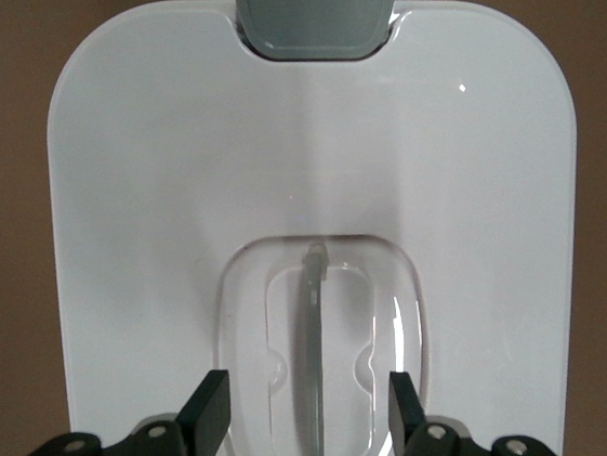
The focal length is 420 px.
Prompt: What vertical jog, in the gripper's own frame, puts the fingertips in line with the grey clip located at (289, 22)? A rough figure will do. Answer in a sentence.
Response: For the arm to point straight at the grey clip located at (289, 22), its up/down shift in the gripper's own frame is 0.15 meters up.

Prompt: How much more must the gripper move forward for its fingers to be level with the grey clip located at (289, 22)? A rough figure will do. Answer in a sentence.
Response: Only counting the approach direction, the grey clip located at (289, 22) is forward of the fingertip plane by 0.02 meters.

